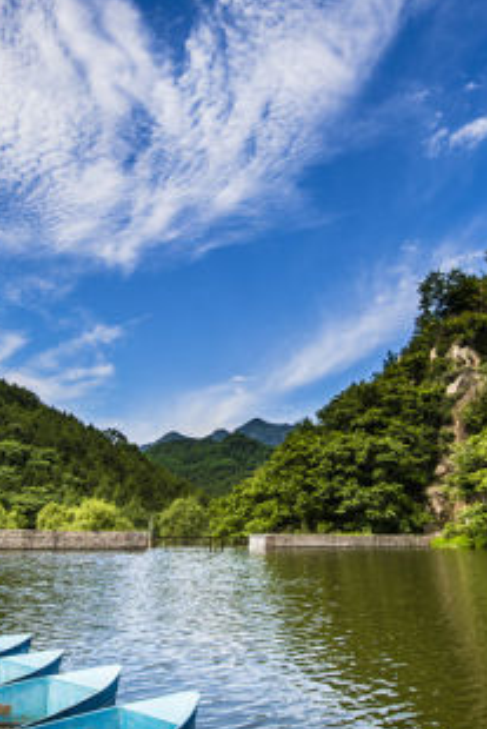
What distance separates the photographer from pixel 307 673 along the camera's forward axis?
14540 millimetres

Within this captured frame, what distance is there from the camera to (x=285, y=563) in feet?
132

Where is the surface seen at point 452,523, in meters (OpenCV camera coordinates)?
(16.27, 12.31, 52.34)

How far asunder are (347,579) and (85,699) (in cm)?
2353

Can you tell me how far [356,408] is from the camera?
65.3 metres

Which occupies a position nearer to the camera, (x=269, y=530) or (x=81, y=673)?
(x=81, y=673)

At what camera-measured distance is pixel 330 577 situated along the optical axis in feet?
104

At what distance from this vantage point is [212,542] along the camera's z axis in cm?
6447

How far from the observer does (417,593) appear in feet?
86.0

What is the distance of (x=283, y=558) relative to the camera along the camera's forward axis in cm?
4413

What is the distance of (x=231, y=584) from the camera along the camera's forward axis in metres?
30.5

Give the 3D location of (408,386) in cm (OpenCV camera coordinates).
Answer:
(1625, 209, 6526)

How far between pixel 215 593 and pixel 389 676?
1409 cm

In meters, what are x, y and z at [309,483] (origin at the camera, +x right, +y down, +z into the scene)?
(5.82, 10.61, 59.37)

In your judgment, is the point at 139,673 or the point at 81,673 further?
the point at 139,673

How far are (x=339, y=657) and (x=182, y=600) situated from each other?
1087 centimetres

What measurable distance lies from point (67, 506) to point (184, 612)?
4013 cm

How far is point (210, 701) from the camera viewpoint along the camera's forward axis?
12.7 metres

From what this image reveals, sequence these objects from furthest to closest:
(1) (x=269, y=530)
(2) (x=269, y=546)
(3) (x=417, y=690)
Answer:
(1) (x=269, y=530) > (2) (x=269, y=546) > (3) (x=417, y=690)

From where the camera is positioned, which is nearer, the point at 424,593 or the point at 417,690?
the point at 417,690

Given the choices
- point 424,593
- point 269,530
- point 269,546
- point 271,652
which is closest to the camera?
point 271,652

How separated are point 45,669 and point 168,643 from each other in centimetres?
740

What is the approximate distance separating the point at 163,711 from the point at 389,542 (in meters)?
46.9
